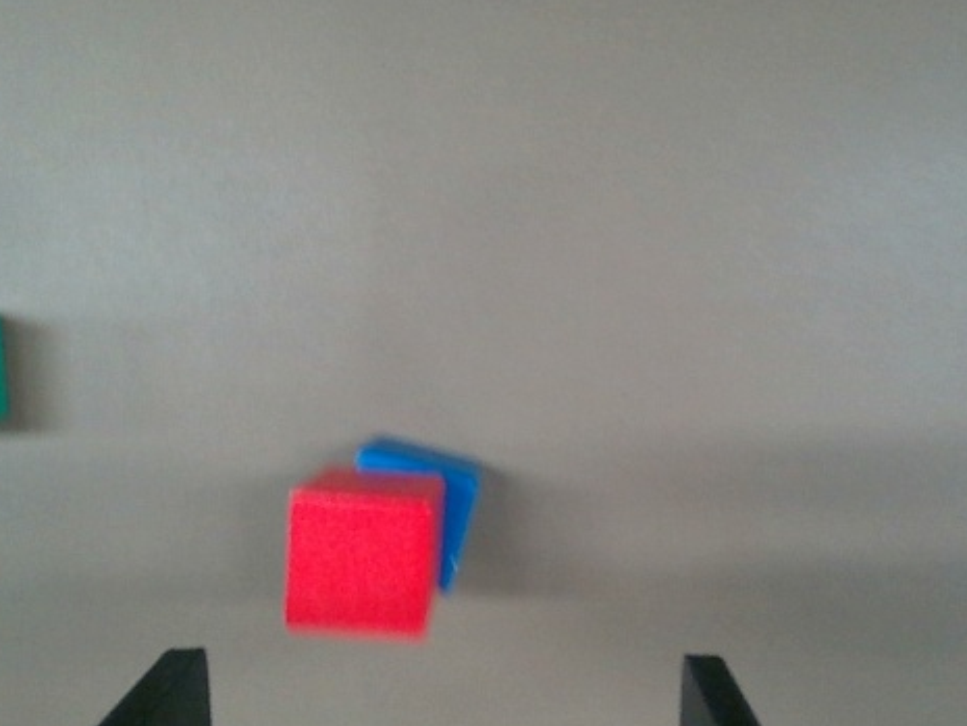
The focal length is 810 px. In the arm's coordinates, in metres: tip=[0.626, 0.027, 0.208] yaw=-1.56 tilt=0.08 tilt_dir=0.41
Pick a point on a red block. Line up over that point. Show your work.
Red block: at (364, 529)
Spot straight below the gripper: (493, 493)
Offset right in the picture ≈ -0.041 m
Offset up in the picture ≈ 0.004 m
Picture right, in the arm's axes = (cos(yaw), sin(yaw)) = (cos(-1.56), sin(-1.56)) = (0.011, -1.000)
Picture up, in the arm's axes = (-sin(yaw), cos(yaw)) = (1.000, 0.011)
Move = offset right · picture right + offset up · picture up = -0.041 · (0.011, -1.000) + 0.004 · (1.000, 0.011) = (0.004, 0.041) m
Goal = tip + move = (0.626, 0.027) + (0.004, 0.041) = (0.630, 0.068) m
Length of the move = √(0.004² + 0.041²) = 0.041 m
Lined up before the move (within 0.02 m)? 0.041 ≥ 0.02, so no
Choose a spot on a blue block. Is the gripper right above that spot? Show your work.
Blue block: at (379, 456)
Spot straight below the gripper: (493, 493)
Offset right in the picture ≈ -0.047 m
Offset up in the picture ≈ 0.023 m
Picture right, in the arm's axes = (cos(yaw), sin(yaw)) = (cos(-1.56), sin(-1.56)) = (0.011, -1.000)
Picture up, in the arm's axes = (-sin(yaw), cos(yaw)) = (1.000, 0.011)
Move = offset right · picture right + offset up · picture up = -0.047 · (0.011, -1.000) + 0.023 · (1.000, 0.011) = (0.022, 0.047) m
Goal = tip + move = (0.626, 0.027) + (0.022, 0.047) = (0.648, 0.074) m
Length of the move = √(0.022² + 0.047²) = 0.052 m
Lined up (within 0.02 m)? 0.052 ≥ 0.02, so no
